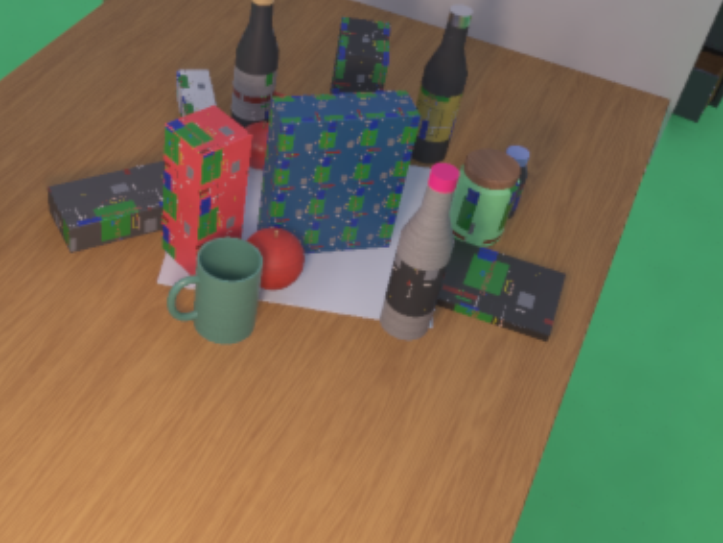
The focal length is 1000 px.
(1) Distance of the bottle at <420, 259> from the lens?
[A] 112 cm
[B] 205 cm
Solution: A
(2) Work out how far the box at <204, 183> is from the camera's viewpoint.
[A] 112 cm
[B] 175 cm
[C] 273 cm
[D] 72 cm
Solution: A
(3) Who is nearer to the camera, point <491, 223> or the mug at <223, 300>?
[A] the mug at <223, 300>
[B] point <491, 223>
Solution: A
